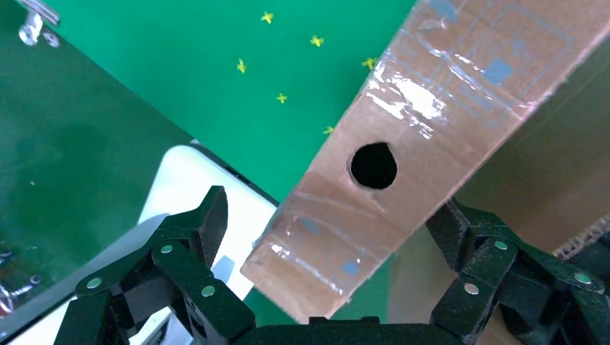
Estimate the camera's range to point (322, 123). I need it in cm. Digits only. 37.3
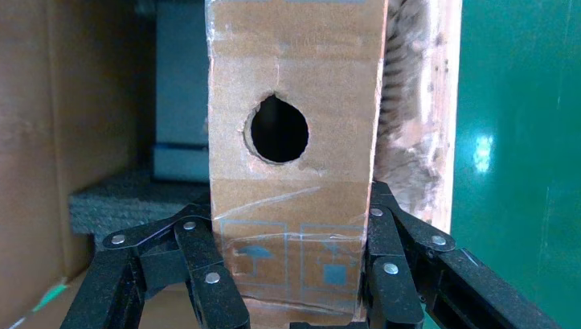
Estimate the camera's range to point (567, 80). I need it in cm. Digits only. 35.8
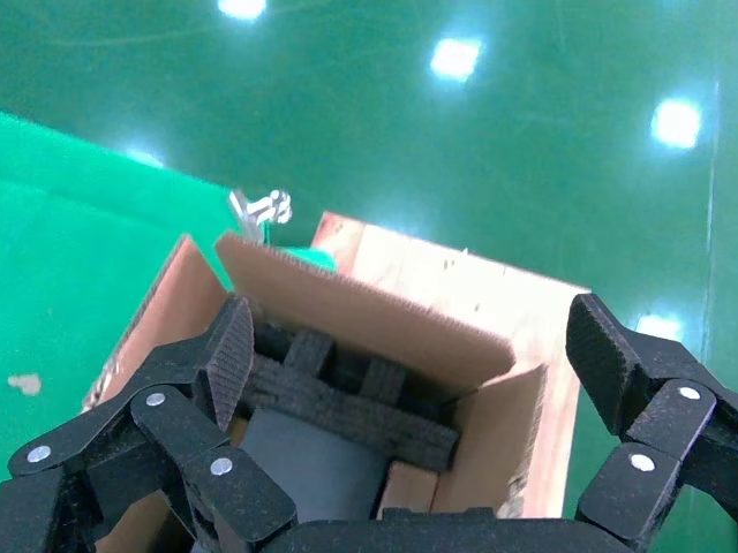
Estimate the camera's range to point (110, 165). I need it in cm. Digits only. 57.3
